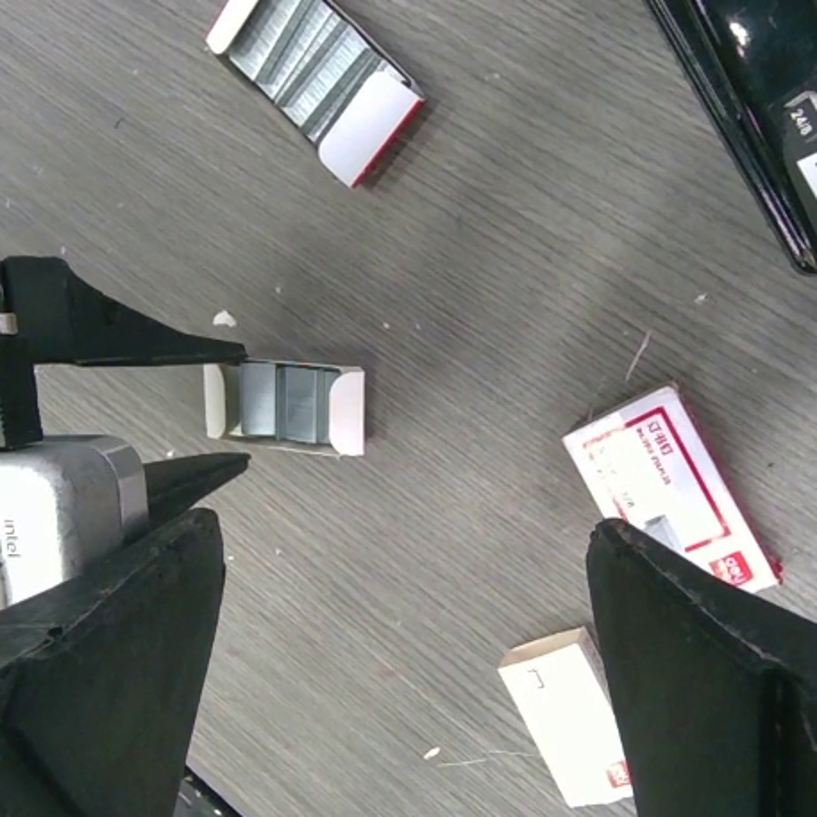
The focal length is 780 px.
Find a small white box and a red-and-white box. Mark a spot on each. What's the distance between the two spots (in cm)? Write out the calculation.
Small white box: at (551, 669), depth ≈ 25.3 cm
Red-and-white box: at (640, 454), depth ≈ 22.8 cm
Difference across the image ≈ 7.4 cm
Depth difference = 25.3 - 22.8 = 2.5 cm
Total distance = sqrt(difference across the image^2 + depth difference^2) = sqrt(7.4^2 + 2.5^2) = 7.8 cm
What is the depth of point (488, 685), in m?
0.28
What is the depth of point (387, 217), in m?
0.26
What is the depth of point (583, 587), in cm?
26.1
